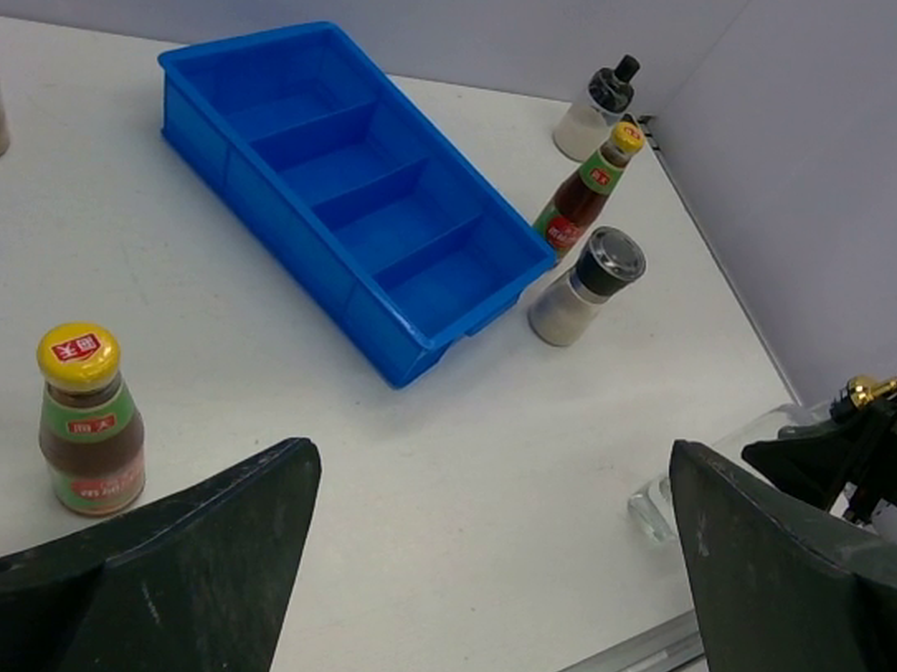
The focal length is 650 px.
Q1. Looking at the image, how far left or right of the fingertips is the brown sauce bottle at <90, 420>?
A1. Should be 21.4 centimetres left.

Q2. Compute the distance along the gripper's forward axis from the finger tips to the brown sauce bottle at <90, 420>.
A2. 11.0 centimetres more.

